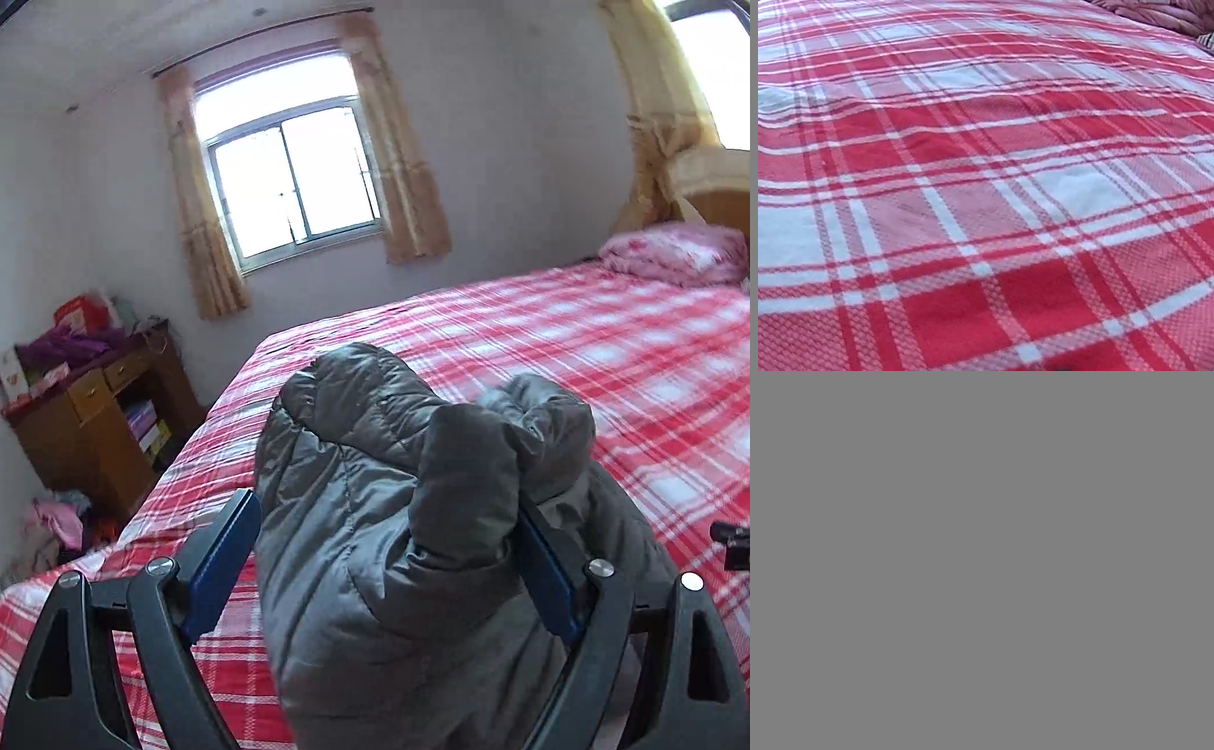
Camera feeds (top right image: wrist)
The picture puts the red-and-white plaid bedsheet @ (959, 248) at a depth of 16.0 cm.
Out of the point at (779, 180) and the point at (1108, 305), closest to the camera is the point at (1108, 305).
From the lens, the point at (1043, 8) is about 68.5 cm away.
